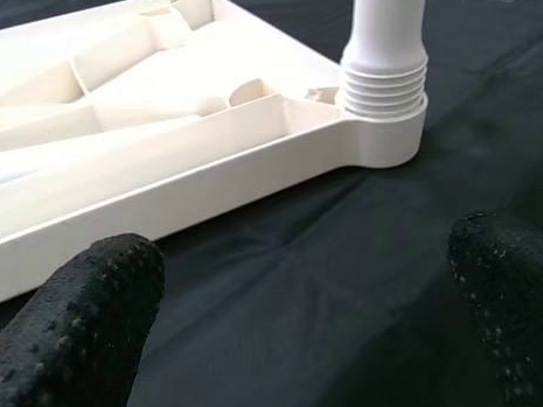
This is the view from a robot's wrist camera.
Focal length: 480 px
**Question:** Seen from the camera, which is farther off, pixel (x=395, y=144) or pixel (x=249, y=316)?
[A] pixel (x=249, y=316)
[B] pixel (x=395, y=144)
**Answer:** [B] pixel (x=395, y=144)

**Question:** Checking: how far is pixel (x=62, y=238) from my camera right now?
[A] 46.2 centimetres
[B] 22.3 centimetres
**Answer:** [B] 22.3 centimetres

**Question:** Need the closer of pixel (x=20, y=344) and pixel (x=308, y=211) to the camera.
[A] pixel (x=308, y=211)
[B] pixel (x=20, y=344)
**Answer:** [B] pixel (x=20, y=344)

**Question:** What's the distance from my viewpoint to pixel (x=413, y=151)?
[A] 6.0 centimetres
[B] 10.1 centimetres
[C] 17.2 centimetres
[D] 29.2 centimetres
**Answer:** [D] 29.2 centimetres

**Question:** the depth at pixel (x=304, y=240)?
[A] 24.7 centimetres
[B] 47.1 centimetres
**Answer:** [A] 24.7 centimetres

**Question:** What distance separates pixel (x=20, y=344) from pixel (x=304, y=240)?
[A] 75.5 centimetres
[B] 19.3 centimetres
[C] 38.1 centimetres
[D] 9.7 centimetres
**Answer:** [B] 19.3 centimetres

